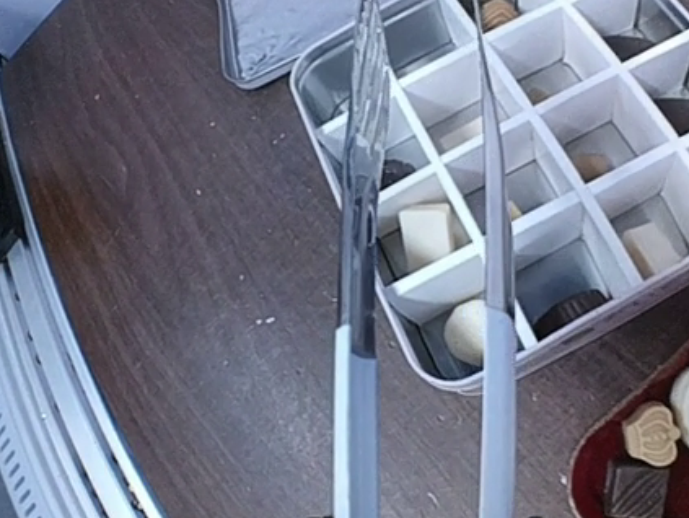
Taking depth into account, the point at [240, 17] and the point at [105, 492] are 335 millimetres apart.
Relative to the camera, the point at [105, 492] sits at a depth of 307 millimetres.
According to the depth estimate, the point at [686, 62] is 212 millimetres from the camera.
